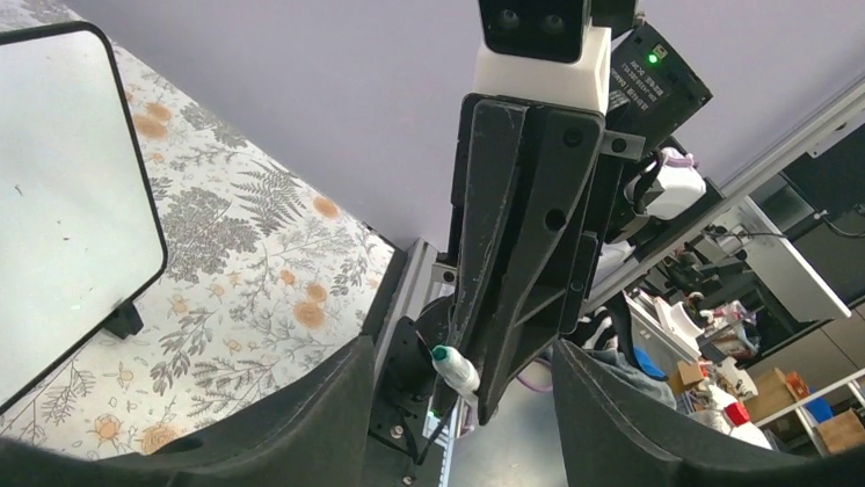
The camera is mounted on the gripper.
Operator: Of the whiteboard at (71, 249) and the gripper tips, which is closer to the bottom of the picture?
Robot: the gripper tips
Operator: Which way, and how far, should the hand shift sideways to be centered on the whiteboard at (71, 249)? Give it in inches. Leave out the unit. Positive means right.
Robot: -11.3
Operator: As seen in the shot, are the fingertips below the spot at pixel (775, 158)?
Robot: yes
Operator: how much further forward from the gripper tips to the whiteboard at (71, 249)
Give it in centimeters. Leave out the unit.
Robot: 16.5
